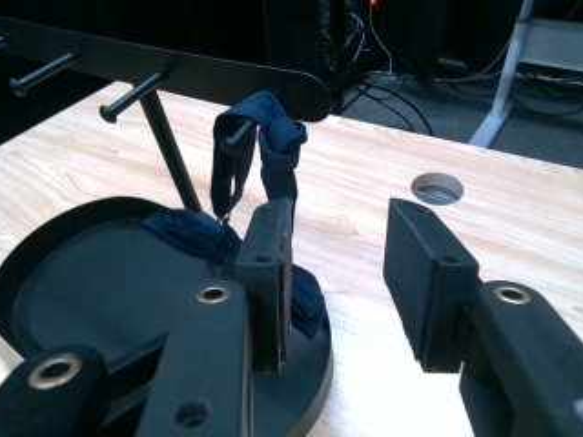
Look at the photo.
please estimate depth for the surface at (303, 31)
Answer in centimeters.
147.5 cm
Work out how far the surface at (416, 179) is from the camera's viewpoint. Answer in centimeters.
39.7 cm
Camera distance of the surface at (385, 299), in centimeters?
30.1 cm
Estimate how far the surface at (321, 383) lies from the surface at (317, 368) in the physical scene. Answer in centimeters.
3.4 cm
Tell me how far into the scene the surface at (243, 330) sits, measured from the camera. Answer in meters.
0.062 m
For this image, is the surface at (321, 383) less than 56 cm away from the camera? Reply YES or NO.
YES
